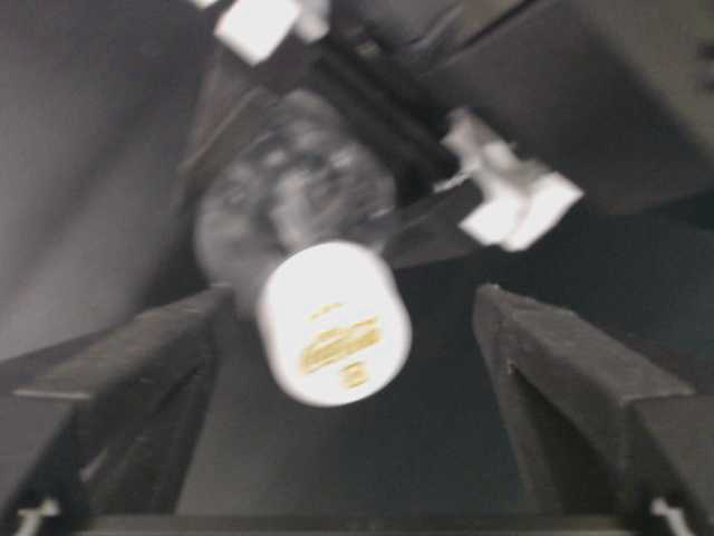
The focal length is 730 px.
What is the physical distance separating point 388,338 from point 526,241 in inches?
4.95

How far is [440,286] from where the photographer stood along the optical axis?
391 mm

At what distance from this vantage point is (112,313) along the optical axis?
0.354m

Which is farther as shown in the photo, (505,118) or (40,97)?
(40,97)

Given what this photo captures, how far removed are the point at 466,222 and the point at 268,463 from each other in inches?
8.08

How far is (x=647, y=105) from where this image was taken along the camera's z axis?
145 mm

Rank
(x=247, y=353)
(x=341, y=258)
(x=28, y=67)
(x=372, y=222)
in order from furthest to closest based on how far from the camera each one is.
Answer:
(x=247, y=353) > (x=28, y=67) > (x=372, y=222) > (x=341, y=258)

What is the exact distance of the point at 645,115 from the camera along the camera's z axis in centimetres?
14.8

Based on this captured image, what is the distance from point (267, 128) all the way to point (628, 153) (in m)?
0.127

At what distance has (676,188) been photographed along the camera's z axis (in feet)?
0.527

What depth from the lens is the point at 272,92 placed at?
0.767 feet

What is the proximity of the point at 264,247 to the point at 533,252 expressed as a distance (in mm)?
203

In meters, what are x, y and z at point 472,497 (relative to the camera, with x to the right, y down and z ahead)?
(0.074, 0.134, 0.444)

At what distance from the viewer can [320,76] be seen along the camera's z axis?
239 millimetres

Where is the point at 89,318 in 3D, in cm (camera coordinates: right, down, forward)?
(-12.8, 2.0, 35.2)

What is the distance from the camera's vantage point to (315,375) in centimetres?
17.1

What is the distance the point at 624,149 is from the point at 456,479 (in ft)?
1.033

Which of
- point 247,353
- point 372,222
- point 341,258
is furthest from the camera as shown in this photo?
point 247,353

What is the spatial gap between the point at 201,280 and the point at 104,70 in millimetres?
106

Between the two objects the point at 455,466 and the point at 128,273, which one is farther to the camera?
the point at 455,466

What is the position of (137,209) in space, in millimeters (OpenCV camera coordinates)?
(-101, -32, 340)

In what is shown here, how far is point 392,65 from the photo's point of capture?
247 mm
